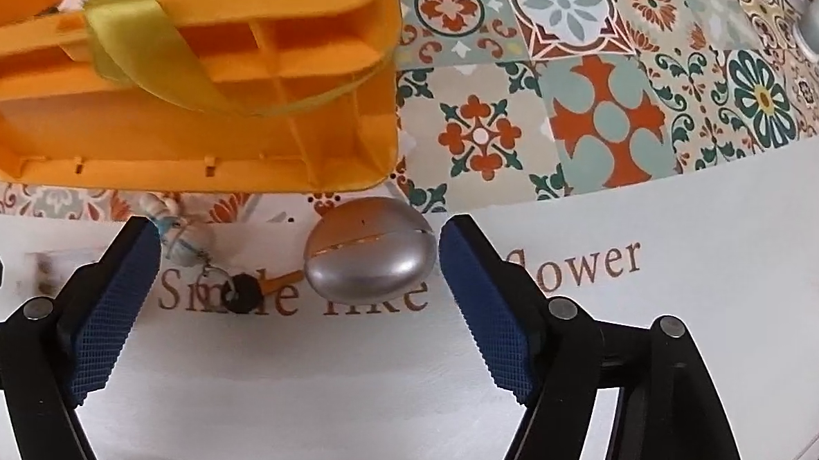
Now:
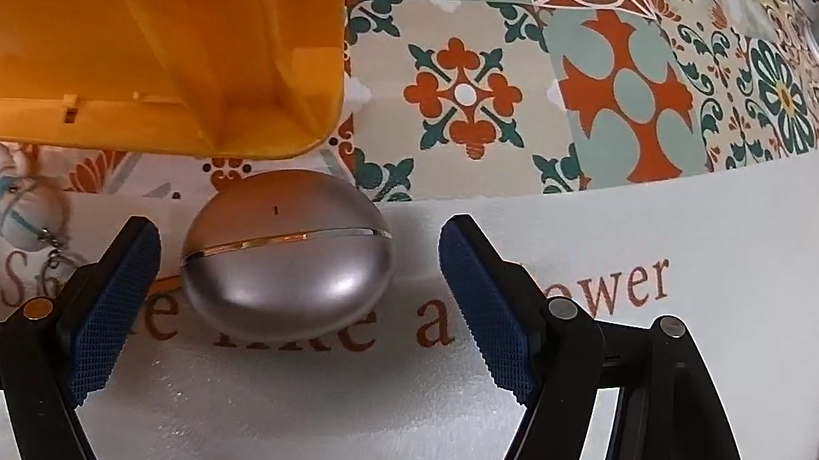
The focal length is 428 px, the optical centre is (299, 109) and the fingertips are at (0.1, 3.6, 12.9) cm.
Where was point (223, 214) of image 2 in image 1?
[328, 230]
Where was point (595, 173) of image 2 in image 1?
[576, 184]
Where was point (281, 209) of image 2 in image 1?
[366, 222]
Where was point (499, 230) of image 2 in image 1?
[503, 228]
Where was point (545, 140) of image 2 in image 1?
[539, 162]
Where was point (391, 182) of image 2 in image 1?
[432, 200]
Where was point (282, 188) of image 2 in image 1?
[365, 209]
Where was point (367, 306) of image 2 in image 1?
[420, 278]
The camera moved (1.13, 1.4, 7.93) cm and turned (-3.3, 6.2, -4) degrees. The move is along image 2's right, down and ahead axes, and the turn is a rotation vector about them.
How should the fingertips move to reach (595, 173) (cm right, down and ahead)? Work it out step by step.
In image 1: (576, 184)
Lens distortion: noticeable, but triangulation still works here
Without the rotation = (576, 184) rotated by (3.3, -6.2, 4) degrees = (508, 171)
Parallax in x = 508 − 595 = -87 px
Pixels from centre = 508 − 299 = 209 px
Depth = (focal length × move right − pixels from centre × move ahead) / parallax = (428 × 1.13 − 209 × 7.93) / (-87) = (483.64 − 1657.37) / (-87) = -1173.73 / (-87) = 13.5 cm
Right of the camera ≈ 11.4 cm
Down from the camera ≈ 2.5 cm
From the fingertips = (right, down, depth) − fingertips = (11.4, 2.5, 13.5) − (0.1, 3.6, 12.9) = (11.3, -1.1, 0.6) cm
Between the fingers? no
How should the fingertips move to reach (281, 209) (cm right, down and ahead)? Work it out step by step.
In image 1: (366, 222)
Lens distortion: small
Without the rotation = (366, 222) rotated by (3.3, -6.2, 4) degrees = (312, 198)
Parallax in x = 312 − 281 = 31 px
Pixels from centre = 312 − 299 = 13 px
Depth = (focal length × move right − pixels from centre × move ahead) / parallax = (428 × 1.13 − 13 × 7.93) / 31 = (483.64 − 103.09) / 31 = 380.55 / 31 = 12.3 cm
Right of the camera = (x − centre x) × depth / focal length = (281 − 299) × 12.3 / 428 = -0.5 cm
Down from the camera = (y − centre y) × depth / focal length = (209 − 109) × 12.3 / 428 = 2.9 cm
From the fingertips = (right, down, depth) − fingertips = (-0.5, 2.9, 12.3) − (0.1, 3.6, 12.9) = (-0.6, -0.7, -0.6) cm
Between the fingers? yes
